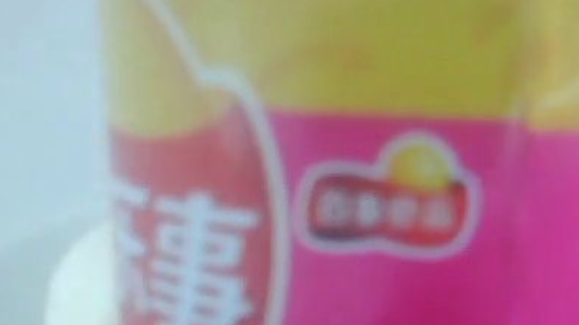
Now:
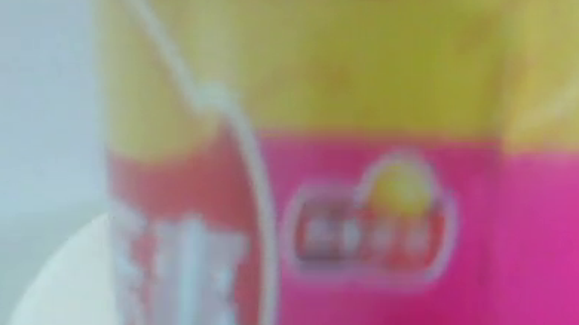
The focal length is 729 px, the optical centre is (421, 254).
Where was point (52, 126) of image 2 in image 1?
[69, 190]
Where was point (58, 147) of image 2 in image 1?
[71, 201]
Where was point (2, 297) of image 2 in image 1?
[32, 291]
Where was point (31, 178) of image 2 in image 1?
[55, 219]
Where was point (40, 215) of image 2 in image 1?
[58, 240]
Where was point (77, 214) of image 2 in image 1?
[80, 238]
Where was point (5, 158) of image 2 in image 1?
[41, 209]
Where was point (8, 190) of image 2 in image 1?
[41, 227]
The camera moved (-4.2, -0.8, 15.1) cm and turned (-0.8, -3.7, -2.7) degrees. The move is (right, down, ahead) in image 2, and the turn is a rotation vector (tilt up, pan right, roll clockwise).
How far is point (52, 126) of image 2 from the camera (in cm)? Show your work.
In image 1: (69, 190)
Lens distortion: small
Corrected for the turn = (69, 190) rotated by (0.8, 3.7, 2.7) degrees = (128, 167)
Disparity in x = 128 - 52 = 76 px
Pixels from centre = 128 - 421 = -293 px
Depth = (focal length · move right - pixels from centre · move ahead) / disparity = (729 · (-4.2) - (-293) · 15.1) / 76 = (-3061.8 - (-4424.3)) / 76 = 1362.5 / 76 = 17.9 cm
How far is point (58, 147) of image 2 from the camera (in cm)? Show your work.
In image 1: (71, 201)
Lens distortion: small
Corrected for the turn = (71, 201) rotated by (0.8, 3.7, 2.7) degrees = (130, 177)
Disparity in x = 130 - 58 = 72 px
Pixels from centre = 130 - 421 = -291 px
Depth = (focal length · move right - pixels from centre · move ahead) / disparity = (729 · (-4.2) - (-291) · 15.1) / 72 = (-3061.8 - (-4394.1)) / 72 = 1332.3 / 72 = 18.5 cm
